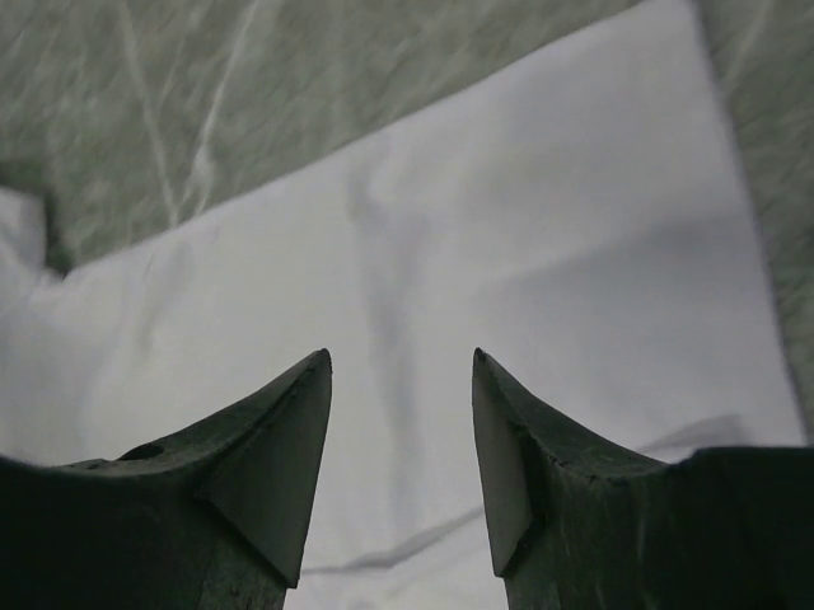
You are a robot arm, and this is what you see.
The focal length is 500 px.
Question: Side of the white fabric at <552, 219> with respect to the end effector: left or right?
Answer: Relative to the end effector, the white fabric at <552, 219> falls on the right.

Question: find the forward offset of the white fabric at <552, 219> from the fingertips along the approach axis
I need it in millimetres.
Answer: The approach depth from the fingertips to the white fabric at <552, 219> is about 72 millimetres.

